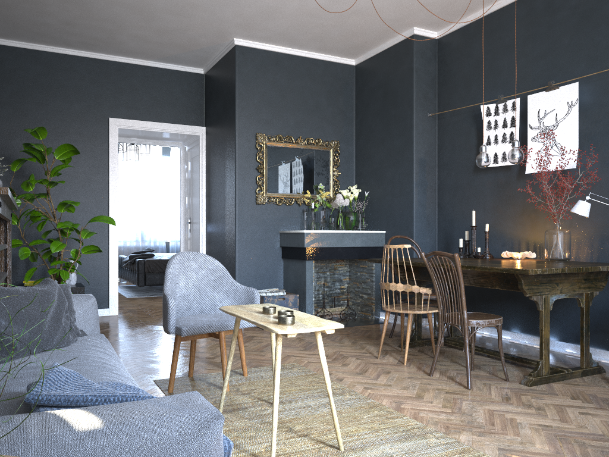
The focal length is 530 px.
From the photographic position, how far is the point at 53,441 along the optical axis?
0.85 meters

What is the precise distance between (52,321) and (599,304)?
3.64m

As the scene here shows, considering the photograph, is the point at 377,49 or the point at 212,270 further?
the point at 377,49

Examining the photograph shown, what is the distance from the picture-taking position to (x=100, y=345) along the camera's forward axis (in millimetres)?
2523

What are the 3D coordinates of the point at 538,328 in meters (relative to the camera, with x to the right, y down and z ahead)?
(1.93, 0.75, 4.36)

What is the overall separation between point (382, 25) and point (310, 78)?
110 centimetres

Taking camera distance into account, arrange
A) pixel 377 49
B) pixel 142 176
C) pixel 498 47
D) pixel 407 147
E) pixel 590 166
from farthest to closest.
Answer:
1. pixel 142 176
2. pixel 377 49
3. pixel 407 147
4. pixel 498 47
5. pixel 590 166

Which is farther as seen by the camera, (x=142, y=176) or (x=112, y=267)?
(x=142, y=176)

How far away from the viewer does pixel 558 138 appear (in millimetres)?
4086

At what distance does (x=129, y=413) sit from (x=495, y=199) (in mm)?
4390

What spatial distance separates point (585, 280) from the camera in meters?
3.44

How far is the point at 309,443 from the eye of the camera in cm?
231

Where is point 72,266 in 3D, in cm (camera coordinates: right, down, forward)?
(-224, 29, 508)

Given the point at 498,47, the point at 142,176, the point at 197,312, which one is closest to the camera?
the point at 197,312

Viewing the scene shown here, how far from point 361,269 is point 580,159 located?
103 inches

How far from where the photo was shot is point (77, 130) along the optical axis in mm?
5948

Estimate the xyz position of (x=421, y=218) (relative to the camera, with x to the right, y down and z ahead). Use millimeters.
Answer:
(1187, -185, 5355)

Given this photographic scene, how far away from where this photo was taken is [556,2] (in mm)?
4203

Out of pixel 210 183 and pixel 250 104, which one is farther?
pixel 210 183

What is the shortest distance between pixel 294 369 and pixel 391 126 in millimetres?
3090

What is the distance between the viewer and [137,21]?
513 cm

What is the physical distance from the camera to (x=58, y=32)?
540 centimetres

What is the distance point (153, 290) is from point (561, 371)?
6880mm
